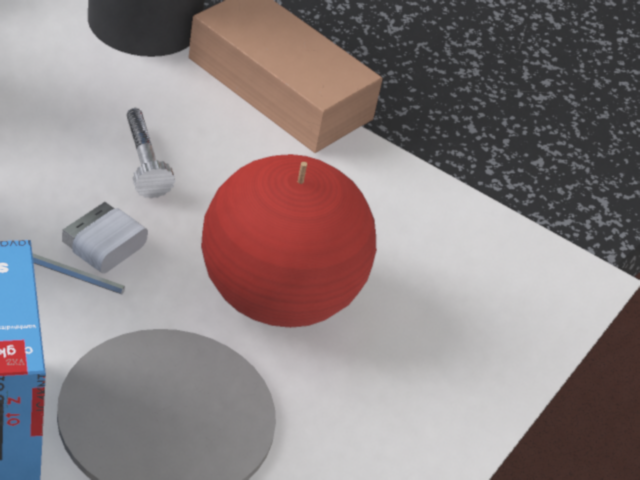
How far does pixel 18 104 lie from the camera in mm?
788

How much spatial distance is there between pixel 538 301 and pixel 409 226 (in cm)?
7.2

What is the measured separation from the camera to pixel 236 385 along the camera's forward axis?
0.68 m

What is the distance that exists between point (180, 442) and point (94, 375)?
0.159ft

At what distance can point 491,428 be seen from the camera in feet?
2.26

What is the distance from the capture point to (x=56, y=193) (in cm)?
74.9

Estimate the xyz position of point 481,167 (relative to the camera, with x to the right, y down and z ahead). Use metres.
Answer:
(0.081, -0.036, 0.810)

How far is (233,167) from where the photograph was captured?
2.558ft

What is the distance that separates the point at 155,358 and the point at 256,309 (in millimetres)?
48

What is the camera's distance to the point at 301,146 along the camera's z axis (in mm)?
798

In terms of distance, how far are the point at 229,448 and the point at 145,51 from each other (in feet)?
0.84

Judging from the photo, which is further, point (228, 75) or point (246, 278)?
point (228, 75)

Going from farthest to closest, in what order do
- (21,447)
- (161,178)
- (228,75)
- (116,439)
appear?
(228,75)
(161,178)
(116,439)
(21,447)

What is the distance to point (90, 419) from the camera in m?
0.65

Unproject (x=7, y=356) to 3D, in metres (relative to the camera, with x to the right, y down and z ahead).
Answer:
(-0.113, 0.042, 0.582)

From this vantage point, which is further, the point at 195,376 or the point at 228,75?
the point at 228,75

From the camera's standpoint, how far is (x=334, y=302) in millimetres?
681
